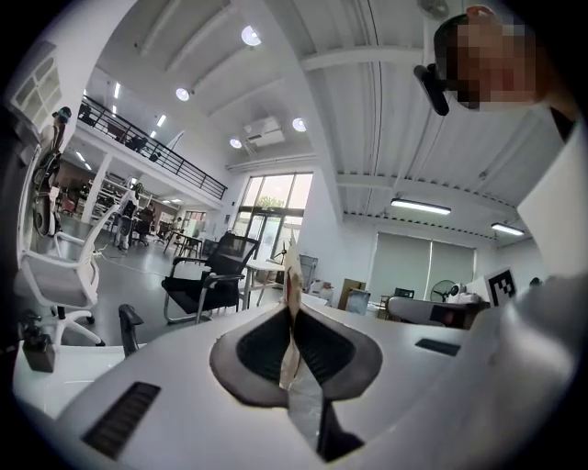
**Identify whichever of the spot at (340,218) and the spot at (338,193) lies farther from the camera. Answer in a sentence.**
That would be the spot at (340,218).

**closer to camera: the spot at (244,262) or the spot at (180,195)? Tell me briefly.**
Should be the spot at (244,262).

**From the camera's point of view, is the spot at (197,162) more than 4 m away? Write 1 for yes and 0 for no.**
1

